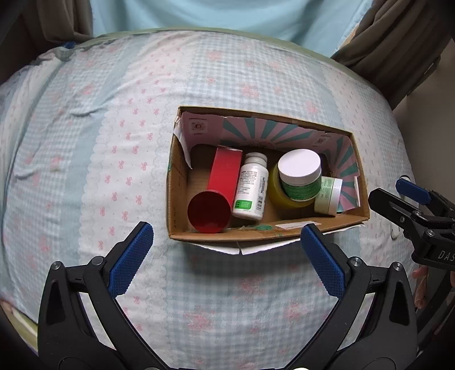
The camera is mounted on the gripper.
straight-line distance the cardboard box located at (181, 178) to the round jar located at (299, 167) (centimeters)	17.0
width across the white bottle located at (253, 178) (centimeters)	4.6
